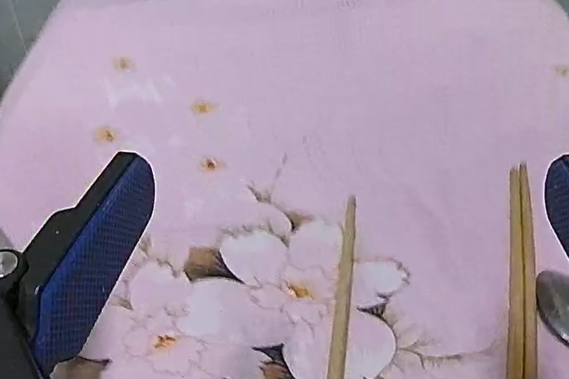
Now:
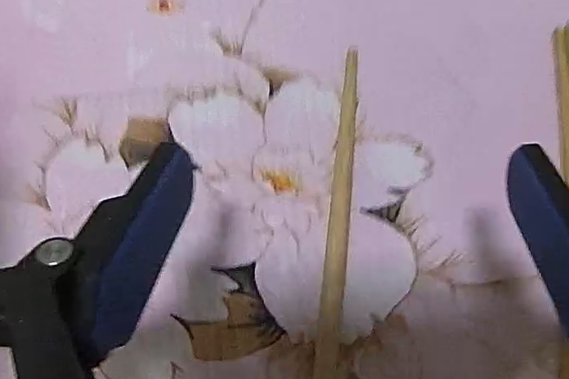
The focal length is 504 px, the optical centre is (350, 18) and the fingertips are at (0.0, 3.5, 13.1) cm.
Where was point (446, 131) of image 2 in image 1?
[422, 252]
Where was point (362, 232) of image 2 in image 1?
[358, 322]
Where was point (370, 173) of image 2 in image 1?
[364, 283]
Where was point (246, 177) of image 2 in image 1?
[276, 288]
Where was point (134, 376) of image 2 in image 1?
out of view
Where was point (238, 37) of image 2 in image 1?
[267, 188]
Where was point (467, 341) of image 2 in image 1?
out of view
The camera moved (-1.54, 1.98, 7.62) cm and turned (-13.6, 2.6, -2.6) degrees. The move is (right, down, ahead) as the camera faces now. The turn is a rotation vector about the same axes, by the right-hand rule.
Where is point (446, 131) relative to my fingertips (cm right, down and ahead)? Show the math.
Same point in image 1: (422, 252)
Lens distortion: significant, but it mostly cancels in the depth
Without the rotation = (422, 252) rotated by (13.6, -2.6, 2.6) degrees = (387, 120)
Parallax in x = 387 - 446 = -59 px
Pixels from centre = 387 - 350 = 37 px
Depth = (focal length * move right - pixels from centre * move ahead) / parallax = (504 * (-1.54) - 37 * 7.62) / (-59) = (-776.16 - 281.94) / (-59) = -1058.1 / (-59) = 17.9 cm
Right of the camera ≈ 3.5 cm
Down from the camera ≈ 4.2 cm
From the fingertips = (right, down, depth) - fingertips = (3.5, 4.2, 17.9) - (0.0, 3.5, 13.1) = (3.5, 0.7, 4.8) cm
Between the fingers? no
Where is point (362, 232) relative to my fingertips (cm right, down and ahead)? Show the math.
Same point in image 1: (358, 322)
Lens distortion: too large to triangulate
Depth ≈ 15.5 cm
Right of the camera ≈ 0.4 cm
Down from the camera ≈ 7.0 cm
From the fingertips = (right, down, depth) - fingertips = (0.4, 7.0, 15.5) - (0.0, 3.5, 13.1) = (0.4, 3.5, 2.4) cm
Between the fingers? no
